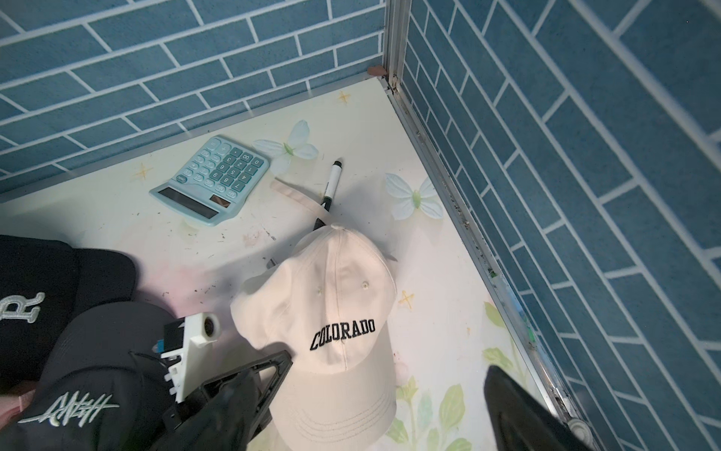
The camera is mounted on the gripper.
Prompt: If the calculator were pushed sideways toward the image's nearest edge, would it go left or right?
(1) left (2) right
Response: (1) left

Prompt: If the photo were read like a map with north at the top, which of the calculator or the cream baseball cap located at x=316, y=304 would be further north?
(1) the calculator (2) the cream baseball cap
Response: (1) the calculator

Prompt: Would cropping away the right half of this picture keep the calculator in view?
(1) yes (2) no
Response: (1) yes

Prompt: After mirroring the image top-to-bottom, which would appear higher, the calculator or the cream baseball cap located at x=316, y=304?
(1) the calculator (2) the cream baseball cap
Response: (2) the cream baseball cap

